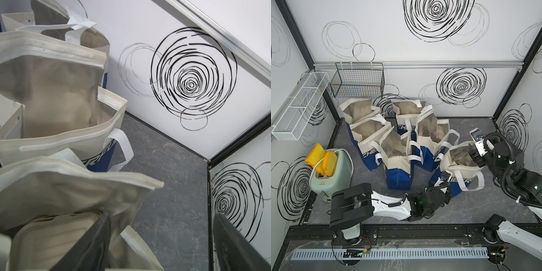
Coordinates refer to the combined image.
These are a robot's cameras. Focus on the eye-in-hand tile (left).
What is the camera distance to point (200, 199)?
1.808 feet

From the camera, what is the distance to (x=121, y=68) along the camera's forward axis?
0.62 meters

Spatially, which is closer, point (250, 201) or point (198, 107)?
point (250, 201)

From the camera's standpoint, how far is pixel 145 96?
25.81 inches

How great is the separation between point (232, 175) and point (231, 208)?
12.7cm

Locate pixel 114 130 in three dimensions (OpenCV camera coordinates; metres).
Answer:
(-0.035, -0.009, 0.288)

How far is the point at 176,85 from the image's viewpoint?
0.58m

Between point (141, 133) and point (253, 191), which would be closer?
point (253, 191)

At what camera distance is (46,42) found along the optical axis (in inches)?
10.47

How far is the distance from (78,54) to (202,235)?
1.898ft

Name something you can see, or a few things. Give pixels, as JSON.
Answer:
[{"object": "pale lidded box", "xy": [51, 234]}]

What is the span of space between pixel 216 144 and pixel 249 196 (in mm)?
259

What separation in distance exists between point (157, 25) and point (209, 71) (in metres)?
0.23

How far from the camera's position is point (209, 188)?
662 mm

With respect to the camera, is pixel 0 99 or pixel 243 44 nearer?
pixel 0 99

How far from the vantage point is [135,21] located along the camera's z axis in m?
0.50

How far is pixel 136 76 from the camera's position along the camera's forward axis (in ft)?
2.02

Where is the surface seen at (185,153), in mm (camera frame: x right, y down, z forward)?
(230, 77, 668)
